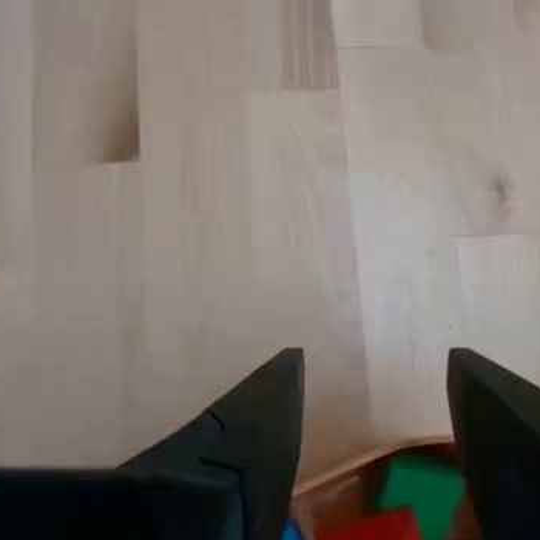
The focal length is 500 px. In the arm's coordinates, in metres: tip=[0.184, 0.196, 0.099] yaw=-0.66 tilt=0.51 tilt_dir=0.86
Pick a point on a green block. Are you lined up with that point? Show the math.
Green block: at (423, 483)
Going straight down, the gripper lands at: (346, 358)
Error right in the image ~ 0.027 m
Error up in the image ~ -0.046 m
Image right, in the arm's axes = (cos(yaw), sin(yaw)) = (cos(-0.66), sin(-0.66)) = (0.790, -0.613)
Image up, in the arm's axes = (-sin(yaw), cos(yaw)) = (0.613, 0.790)
Move = error right * image right + error up * image up = 0.027 * (0.790, -0.613) + (-0.046) * (0.613, 0.790) = (-0.007, -0.053) m
Target = tip + move = (0.184, 0.196) + (-0.007, -0.053) = (0.177, 0.143) m
Length of the move = sqrt((-0.007)**2 + (-0.053)**2) = 0.053 m
Lined up (within 0.02 m)? 0.053 >= 0.02, so no
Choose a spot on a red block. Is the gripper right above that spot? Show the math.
Red block: at (378, 534)
Going straight down, the gripper lands at: (346, 358)
Error right in the image ~ 0.010 m
Error up in the image ~ -0.064 m
Image right, in the arm's axes = (cos(yaw), sin(yaw)) = (cos(-0.66), sin(-0.66)) = (0.790, -0.613)
Image up, in the arm's axes = (-sin(yaw), cos(yaw)) = (0.613, 0.790)
Move = error right * image right + error up * image up = 0.010 * (0.790, -0.613) + (-0.064) * (0.613, 0.790) = (-0.031, -0.057) m
Target = tip + move = (0.184, 0.196) + (-0.031, -0.057) = (0.153, 0.139) m
Length of the move = sqrt((-0.031)**2 + (-0.057)**2) = 0.065 m
Lined up (within 0.02 m)? 0.065 >= 0.02, so no
